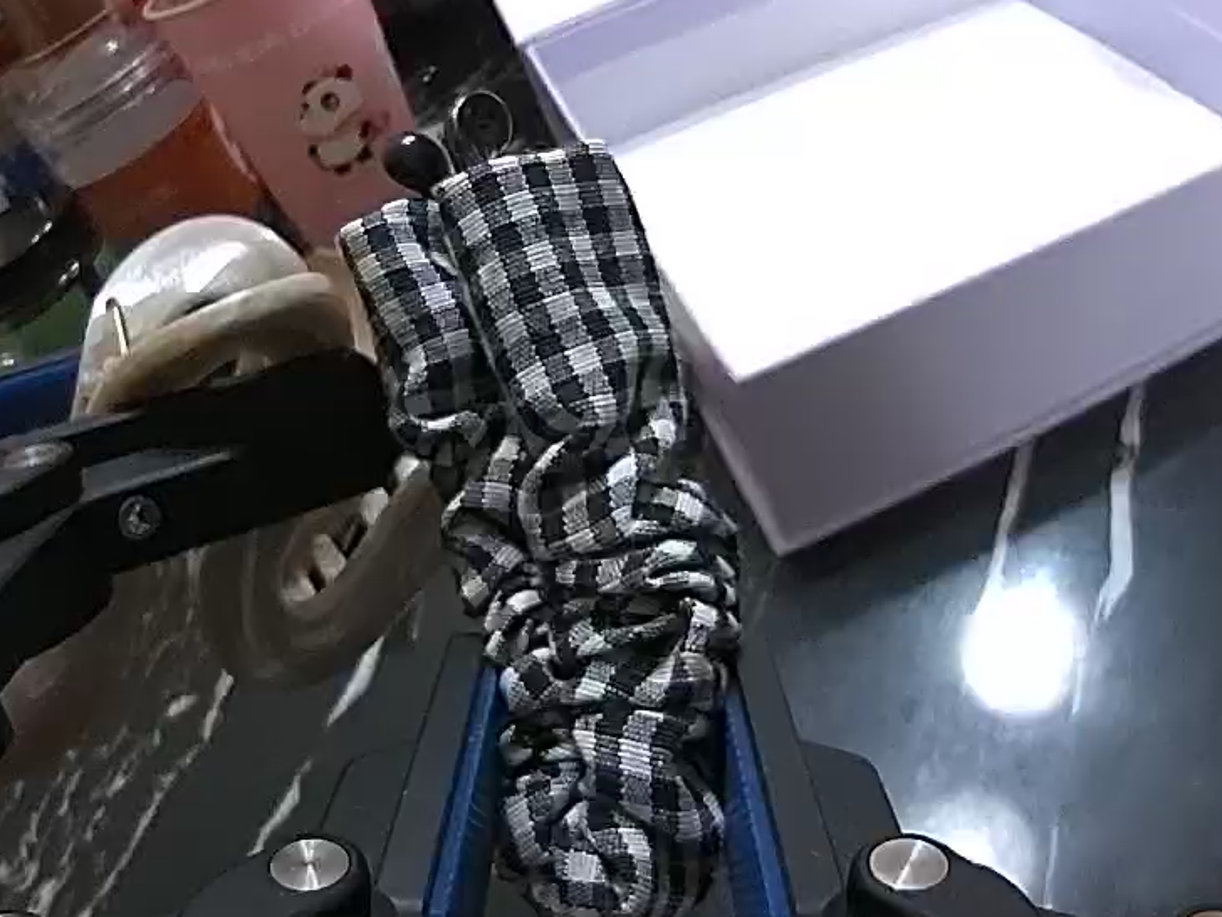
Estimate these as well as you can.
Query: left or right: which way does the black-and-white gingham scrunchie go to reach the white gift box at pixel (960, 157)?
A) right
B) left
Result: A
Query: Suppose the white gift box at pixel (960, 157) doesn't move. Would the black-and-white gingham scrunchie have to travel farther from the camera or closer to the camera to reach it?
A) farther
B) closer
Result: A
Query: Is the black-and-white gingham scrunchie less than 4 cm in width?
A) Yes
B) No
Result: A
